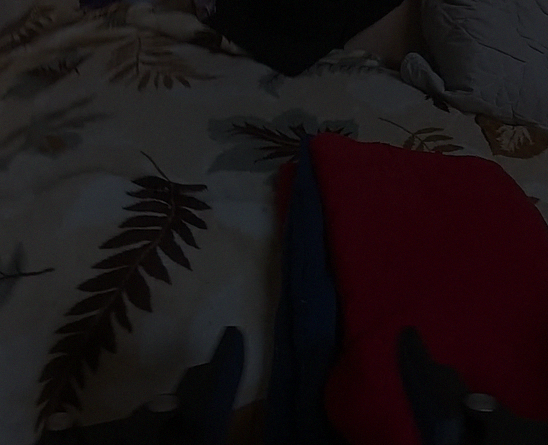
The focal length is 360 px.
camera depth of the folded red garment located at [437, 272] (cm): 17.9
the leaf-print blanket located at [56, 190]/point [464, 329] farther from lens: leaf-print blanket located at [56, 190]
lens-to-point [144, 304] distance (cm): 19.7
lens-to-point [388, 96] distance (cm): 42.8
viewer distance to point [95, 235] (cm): 21.6
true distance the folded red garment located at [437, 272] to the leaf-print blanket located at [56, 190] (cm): 26.7
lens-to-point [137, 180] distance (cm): 25.2
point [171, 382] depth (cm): 17.0
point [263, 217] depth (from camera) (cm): 25.7
